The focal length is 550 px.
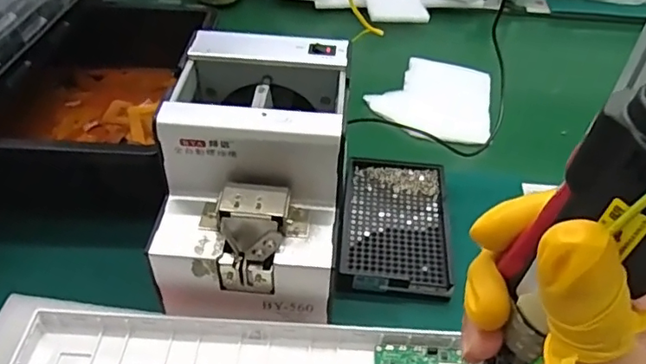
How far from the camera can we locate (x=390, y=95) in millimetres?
646

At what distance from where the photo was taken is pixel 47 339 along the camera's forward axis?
0.384m

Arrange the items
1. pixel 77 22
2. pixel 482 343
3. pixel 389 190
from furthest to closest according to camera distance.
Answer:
pixel 77 22 → pixel 389 190 → pixel 482 343

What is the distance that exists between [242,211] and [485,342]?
191mm

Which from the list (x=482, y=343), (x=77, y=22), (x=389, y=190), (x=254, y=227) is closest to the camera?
(x=482, y=343)

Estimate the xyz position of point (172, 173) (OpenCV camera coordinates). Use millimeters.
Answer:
(-106, -6, 389)

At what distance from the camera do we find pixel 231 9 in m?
0.812

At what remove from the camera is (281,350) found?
384mm

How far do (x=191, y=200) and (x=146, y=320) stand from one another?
3.53 inches

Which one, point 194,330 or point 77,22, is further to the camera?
point 77,22

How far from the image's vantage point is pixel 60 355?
37.6 centimetres

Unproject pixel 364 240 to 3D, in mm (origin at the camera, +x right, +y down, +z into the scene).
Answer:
(35, 49, 464)

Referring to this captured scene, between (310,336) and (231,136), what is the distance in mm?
150

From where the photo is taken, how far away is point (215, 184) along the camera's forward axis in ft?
1.293

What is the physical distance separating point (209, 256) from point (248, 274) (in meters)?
0.029

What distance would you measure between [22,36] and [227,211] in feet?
0.903

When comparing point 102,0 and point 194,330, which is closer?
point 194,330

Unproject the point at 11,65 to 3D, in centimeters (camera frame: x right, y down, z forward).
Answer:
(-26.6, -10.0, 47.2)

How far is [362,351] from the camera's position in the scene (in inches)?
15.12

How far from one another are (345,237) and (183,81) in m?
0.178

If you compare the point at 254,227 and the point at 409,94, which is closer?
the point at 254,227

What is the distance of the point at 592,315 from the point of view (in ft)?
0.518

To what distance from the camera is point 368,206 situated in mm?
489
